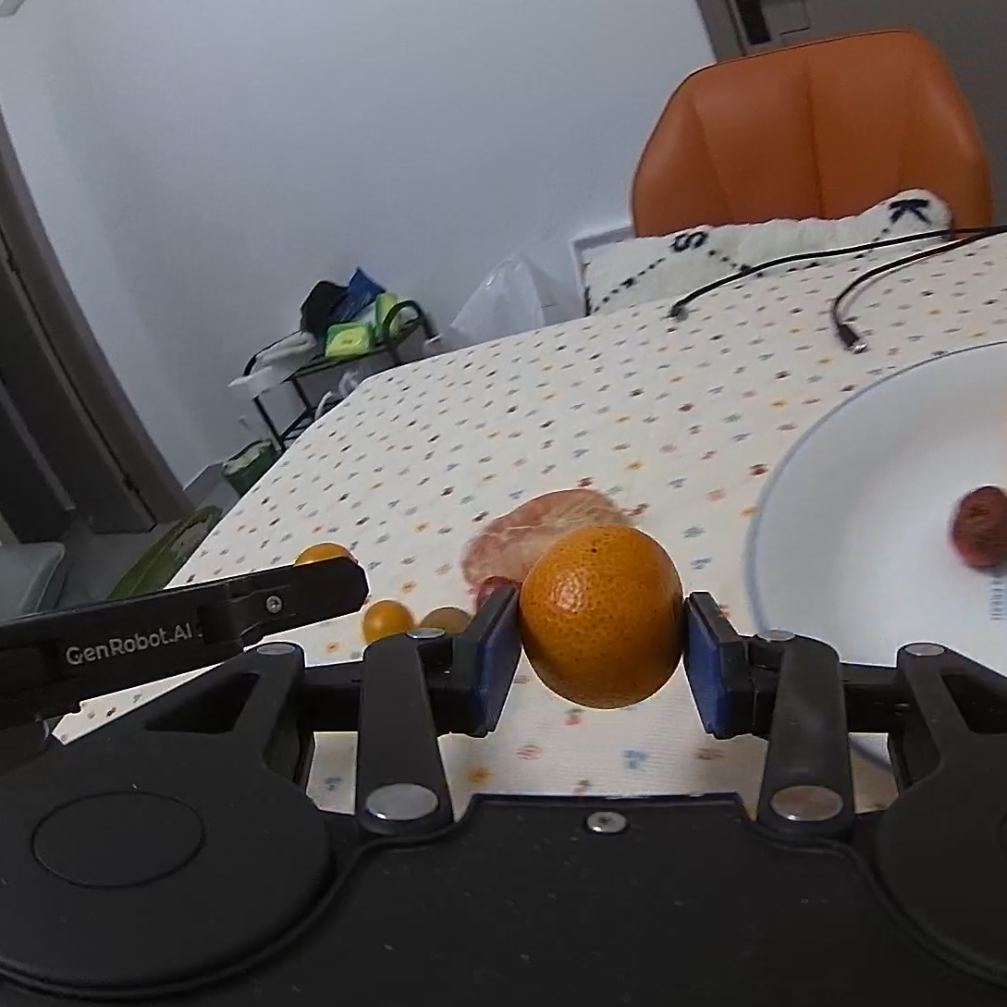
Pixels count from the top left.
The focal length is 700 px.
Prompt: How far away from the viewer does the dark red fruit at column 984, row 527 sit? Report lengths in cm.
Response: 19.8 cm

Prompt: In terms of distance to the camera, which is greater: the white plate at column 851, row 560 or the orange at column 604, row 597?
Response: the white plate

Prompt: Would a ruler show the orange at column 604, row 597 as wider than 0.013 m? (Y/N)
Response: Y

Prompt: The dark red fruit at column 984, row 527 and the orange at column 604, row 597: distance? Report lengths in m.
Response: 0.143 m

